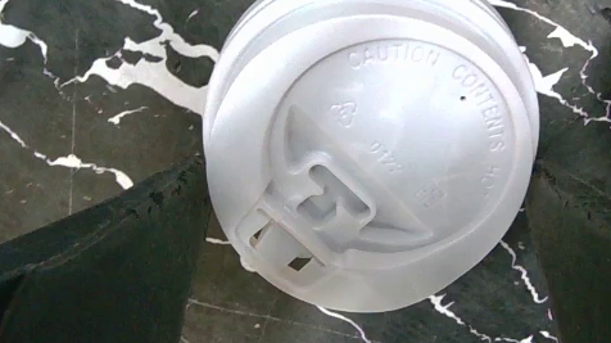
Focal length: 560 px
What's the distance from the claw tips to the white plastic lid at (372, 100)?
31 millimetres in a straight line.

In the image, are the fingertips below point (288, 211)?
No.

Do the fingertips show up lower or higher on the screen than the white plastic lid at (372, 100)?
The fingertips are lower in the picture.

